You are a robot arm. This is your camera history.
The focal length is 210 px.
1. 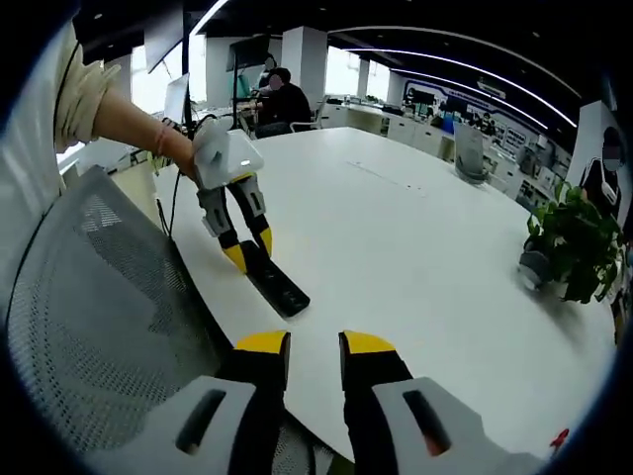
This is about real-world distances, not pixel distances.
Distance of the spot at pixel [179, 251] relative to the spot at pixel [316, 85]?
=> 489.7 cm.
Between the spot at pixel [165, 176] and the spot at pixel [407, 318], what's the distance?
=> 81.5 cm.
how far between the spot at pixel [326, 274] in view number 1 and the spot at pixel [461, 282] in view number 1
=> 25.0 cm.
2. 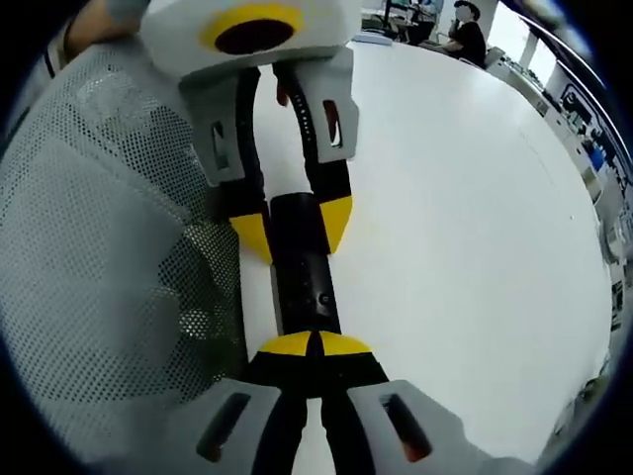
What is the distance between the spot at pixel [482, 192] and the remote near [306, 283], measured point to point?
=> 22.4 cm.
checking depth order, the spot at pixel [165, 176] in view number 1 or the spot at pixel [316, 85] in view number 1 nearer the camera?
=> The spot at pixel [165, 176] in view number 1.
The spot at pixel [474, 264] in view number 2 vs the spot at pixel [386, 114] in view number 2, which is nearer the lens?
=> The spot at pixel [474, 264] in view number 2.
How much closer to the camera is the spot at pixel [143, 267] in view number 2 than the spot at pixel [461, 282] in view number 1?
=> 16.7 cm.
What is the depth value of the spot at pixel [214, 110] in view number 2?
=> 8.1 cm.
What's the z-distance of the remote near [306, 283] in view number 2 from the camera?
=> 13.8 cm.
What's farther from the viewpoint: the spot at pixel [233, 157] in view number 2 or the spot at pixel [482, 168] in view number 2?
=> The spot at pixel [482, 168] in view number 2.
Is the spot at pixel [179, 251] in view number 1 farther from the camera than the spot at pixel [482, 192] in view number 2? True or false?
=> True.
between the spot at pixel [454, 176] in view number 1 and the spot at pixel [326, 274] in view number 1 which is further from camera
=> The spot at pixel [454, 176] in view number 1.
